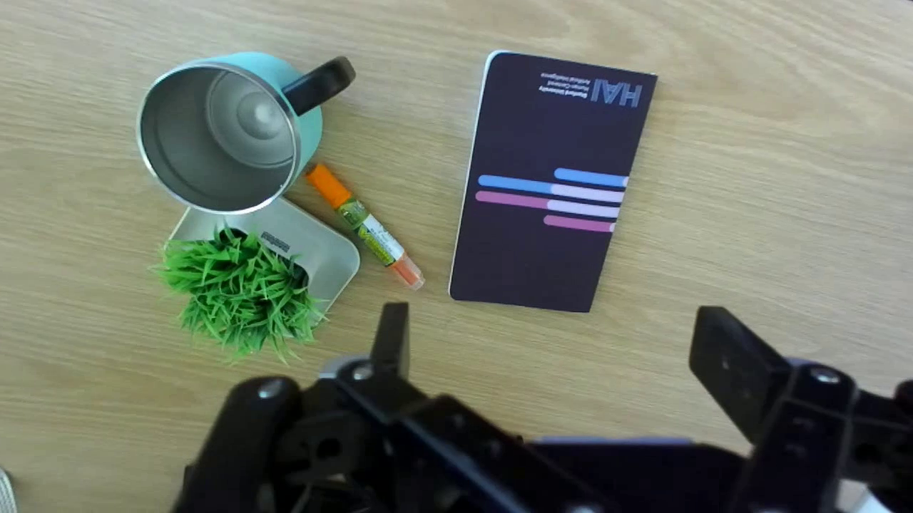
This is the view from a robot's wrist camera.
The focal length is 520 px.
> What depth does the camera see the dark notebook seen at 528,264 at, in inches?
17.6 in
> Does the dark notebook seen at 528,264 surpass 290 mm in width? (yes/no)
no
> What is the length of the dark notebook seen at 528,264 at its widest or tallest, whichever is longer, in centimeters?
20.5 cm
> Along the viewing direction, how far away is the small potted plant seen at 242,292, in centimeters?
37.3 cm
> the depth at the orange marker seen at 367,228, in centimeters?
41.7 cm
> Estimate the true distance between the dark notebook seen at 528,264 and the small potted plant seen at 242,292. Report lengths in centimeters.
22.7 cm
